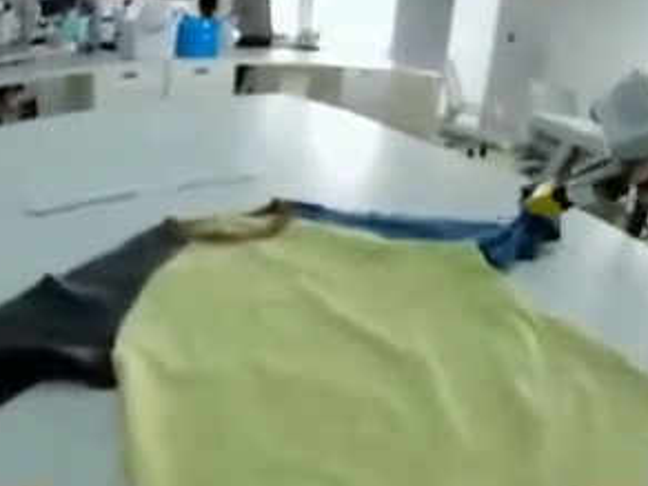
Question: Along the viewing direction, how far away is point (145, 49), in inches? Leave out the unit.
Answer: 86.8

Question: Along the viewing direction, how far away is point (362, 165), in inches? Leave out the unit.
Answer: 27.8

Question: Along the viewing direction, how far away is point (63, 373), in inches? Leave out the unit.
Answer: 9.8

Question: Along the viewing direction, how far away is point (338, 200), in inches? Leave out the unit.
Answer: 21.9

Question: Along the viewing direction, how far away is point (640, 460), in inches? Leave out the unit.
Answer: 9.0

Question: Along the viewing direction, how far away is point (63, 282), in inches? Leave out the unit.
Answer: 12.8

